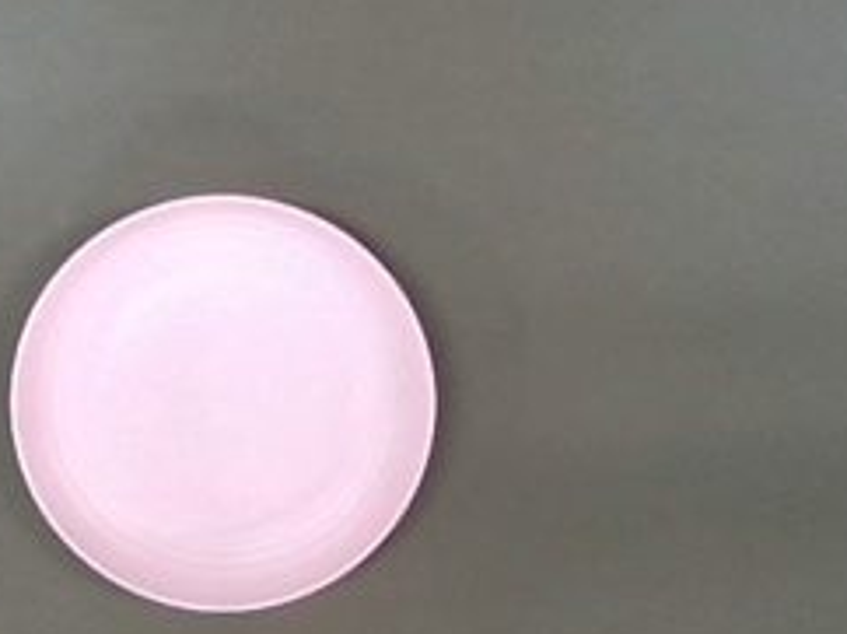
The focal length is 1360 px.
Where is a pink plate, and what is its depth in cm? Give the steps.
Position in the image: (225, 401)
Opposite edges: (12, 404), (435, 404)
Size in the image = 435 - 12 = 423 px
Physical size ≈ 20.2 cm
Depth = focal length × physical size / size in the image = 1360 × 20.2 / 423 = 64.9 cm
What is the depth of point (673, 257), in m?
0.66
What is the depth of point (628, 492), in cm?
67.1
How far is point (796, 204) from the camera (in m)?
0.66
